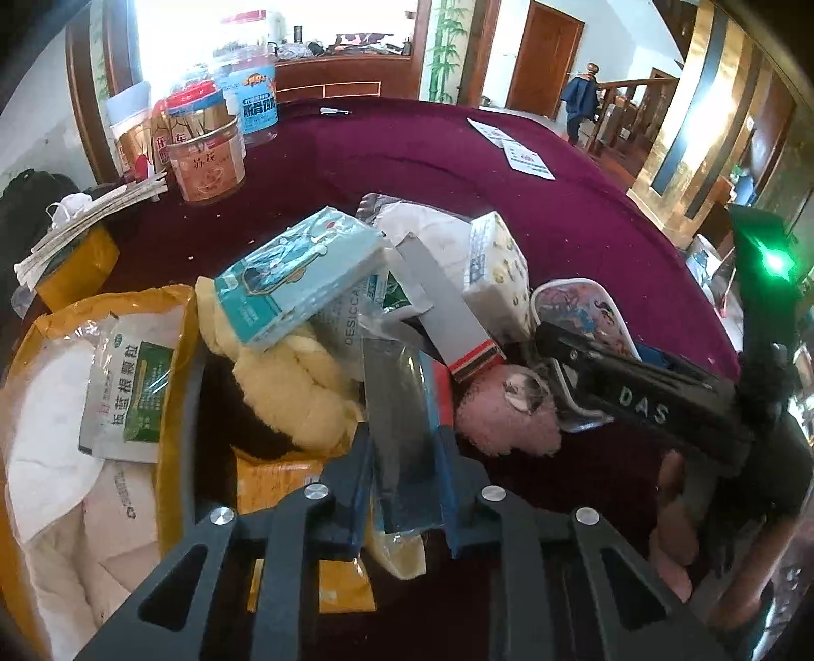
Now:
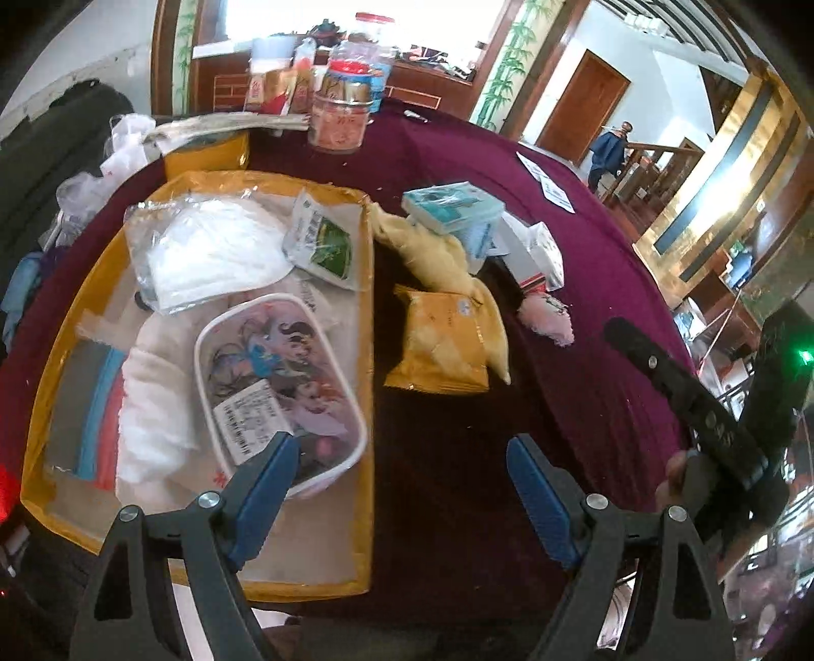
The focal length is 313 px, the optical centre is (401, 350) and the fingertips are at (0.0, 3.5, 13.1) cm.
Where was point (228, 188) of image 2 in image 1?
[69, 326]
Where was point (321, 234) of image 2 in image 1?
[141, 379]
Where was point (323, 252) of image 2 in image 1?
[136, 418]
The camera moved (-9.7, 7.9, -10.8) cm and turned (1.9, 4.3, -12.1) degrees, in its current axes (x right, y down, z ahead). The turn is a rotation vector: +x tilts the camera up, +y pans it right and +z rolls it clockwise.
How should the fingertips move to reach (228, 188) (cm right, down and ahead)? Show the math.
In image 1: (69, 326)
Lens distortion: too large to triangulate
Depth ~ 22.2 cm
Right of the camera ~ -15.6 cm
Down from the camera ~ -14.6 cm
Offset = (right, down, depth) - fingertips = (-15.6, -14.6, 22.2) - (0.0, 3.5, 13.1) = (-15.6, -18.1, 9.1) cm
Would the fingertips close on that exact spot? no
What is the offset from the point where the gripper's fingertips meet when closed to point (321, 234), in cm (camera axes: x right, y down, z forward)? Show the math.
In image 1: (141, 379)
Lens distortion: too large to triangulate
Depth ~ 22.3 cm
Right of the camera ~ -6.1 cm
Down from the camera ~ -8.9 cm
Offset = (right, down, depth) - fingertips = (-6.1, -8.9, 22.3) - (0.0, 3.5, 13.1) = (-6.1, -12.4, 9.2) cm
Would the fingertips close on that exact spot? no
